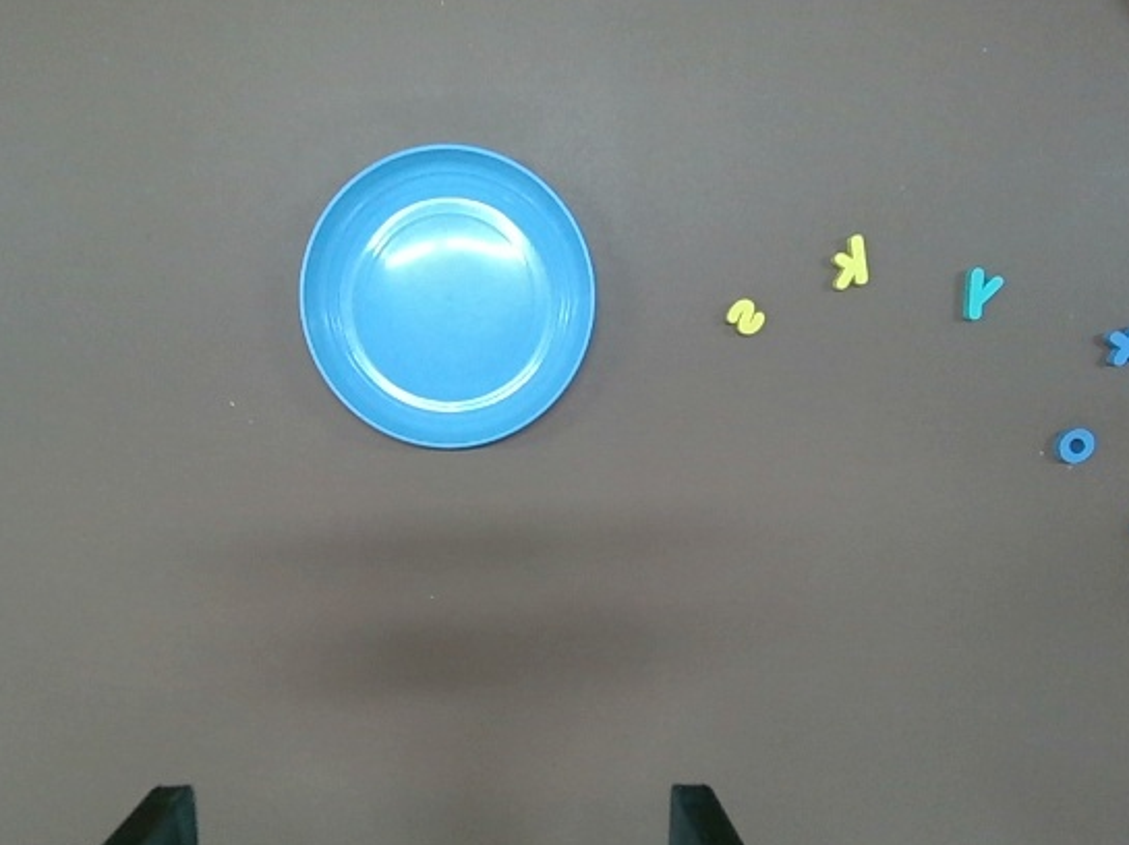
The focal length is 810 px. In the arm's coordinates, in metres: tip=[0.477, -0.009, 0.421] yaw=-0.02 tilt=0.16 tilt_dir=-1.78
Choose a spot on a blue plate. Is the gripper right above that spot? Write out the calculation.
Blue plate: pixel (446, 272)
Going straight down, the gripper lands at: (489, 443)
Gap right in the picture ~ -0.026 m
Gap up in the picture ~ 0.118 m
Picture right, in the arm's axes = (cos(yaw), sin(yaw)) = (cos(-0.02), sin(-0.02)) = (1.000, -0.020)
Picture up, in the arm's axes = (-sin(yaw), cos(yaw)) = (0.020, 1.000)
Move = gap right * picture right + gap up * picture up = -0.026 * (1.000, -0.020) + 0.118 * (0.020, 1.000) = (-0.024, 0.119) m
New position = tip + move = (0.477, -0.009) + (-0.024, 0.119) = (0.453, 0.110) m
Length of the move = sqrt((-0.024)**2 + 0.119**2) = 0.121 m
Lined up (within 0.02 m)? 0.121 >= 0.02, so no
